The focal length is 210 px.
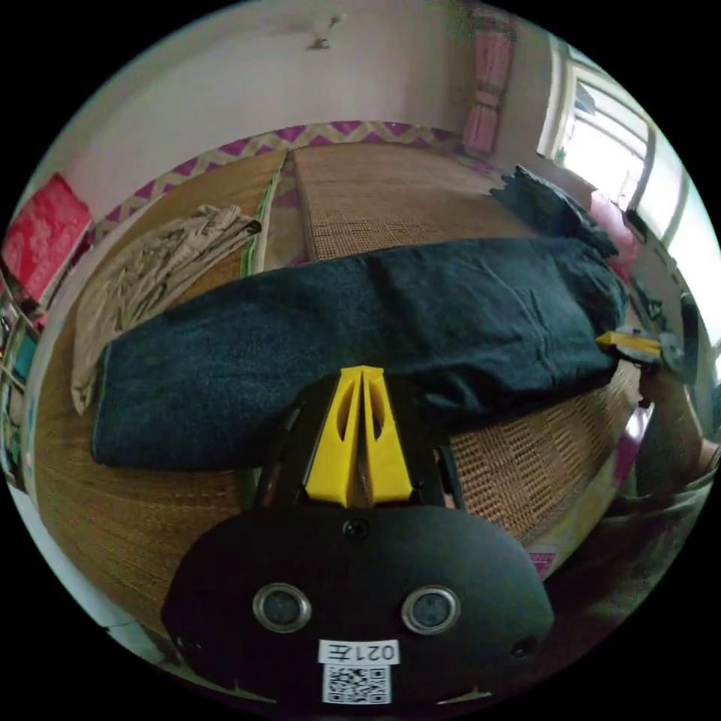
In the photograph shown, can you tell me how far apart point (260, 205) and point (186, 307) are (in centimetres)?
34.8

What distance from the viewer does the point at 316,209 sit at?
0.387 m

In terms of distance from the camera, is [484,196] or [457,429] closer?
[457,429]

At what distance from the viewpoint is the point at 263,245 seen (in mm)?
318

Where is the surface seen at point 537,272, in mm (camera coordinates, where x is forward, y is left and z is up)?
(321, -350, 191)

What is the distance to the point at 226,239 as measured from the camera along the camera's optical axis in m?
0.279

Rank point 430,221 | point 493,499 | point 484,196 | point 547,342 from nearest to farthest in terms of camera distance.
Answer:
point 493,499
point 547,342
point 430,221
point 484,196

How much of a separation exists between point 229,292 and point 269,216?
11.38 inches

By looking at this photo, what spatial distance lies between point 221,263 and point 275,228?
0.487 ft

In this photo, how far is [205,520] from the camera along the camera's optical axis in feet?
0.443

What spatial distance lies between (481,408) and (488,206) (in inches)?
26.78

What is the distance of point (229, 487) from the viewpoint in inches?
6.02

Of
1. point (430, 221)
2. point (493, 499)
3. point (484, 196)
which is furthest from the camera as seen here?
point (484, 196)

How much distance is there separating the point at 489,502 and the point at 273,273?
35.8 centimetres

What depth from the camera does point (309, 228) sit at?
339mm

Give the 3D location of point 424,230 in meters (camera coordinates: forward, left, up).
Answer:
(0.356, -0.116, 0.263)

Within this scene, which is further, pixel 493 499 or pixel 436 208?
pixel 436 208

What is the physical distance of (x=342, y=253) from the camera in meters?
0.302

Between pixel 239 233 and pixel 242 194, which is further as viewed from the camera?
pixel 242 194

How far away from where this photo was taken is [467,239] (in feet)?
1.146

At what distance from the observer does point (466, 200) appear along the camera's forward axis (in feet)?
1.595

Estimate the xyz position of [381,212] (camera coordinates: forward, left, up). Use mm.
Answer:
(385, -35, 327)

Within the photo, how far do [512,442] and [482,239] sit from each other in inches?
15.52
